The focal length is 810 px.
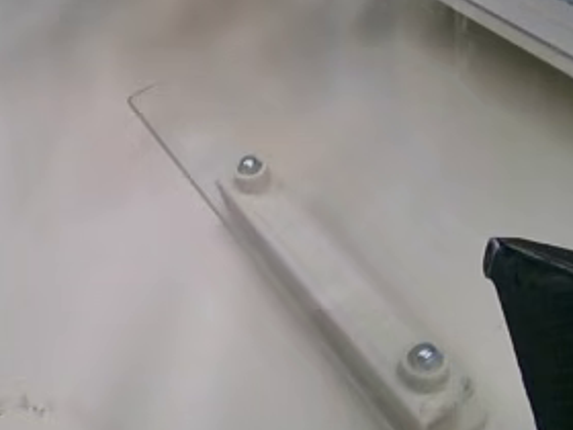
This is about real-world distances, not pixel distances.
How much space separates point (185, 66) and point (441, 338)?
19.3cm

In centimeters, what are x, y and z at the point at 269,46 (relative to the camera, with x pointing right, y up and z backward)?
(-0.9, 8.1, -38.4)

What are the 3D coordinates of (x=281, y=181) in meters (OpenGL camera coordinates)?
(-0.003, 0.013, -0.299)

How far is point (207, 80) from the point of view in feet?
1.227

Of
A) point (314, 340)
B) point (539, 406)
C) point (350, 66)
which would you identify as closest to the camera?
point (539, 406)

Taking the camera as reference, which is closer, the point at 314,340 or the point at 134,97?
the point at 314,340

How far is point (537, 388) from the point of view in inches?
3.78

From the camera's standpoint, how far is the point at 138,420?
255mm

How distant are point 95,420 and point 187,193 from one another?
10.5cm

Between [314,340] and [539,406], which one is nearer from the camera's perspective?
[539,406]

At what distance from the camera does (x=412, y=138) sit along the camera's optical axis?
323mm

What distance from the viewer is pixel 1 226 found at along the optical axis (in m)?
0.326

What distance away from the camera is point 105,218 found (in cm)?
32.2

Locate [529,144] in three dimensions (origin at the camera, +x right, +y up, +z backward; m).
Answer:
(0.088, 0.026, -0.309)

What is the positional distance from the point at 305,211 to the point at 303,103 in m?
0.082

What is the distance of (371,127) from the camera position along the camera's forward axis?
13.06 inches

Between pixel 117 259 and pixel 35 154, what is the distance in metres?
0.085

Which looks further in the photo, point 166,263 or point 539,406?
point 166,263

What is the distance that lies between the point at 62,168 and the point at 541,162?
0.195 metres

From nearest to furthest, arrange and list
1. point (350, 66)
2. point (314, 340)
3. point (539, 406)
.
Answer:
1. point (539, 406)
2. point (314, 340)
3. point (350, 66)

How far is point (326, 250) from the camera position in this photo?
27.1 centimetres

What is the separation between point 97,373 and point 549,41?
0.645ft

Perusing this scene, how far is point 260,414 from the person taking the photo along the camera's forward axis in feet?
0.818
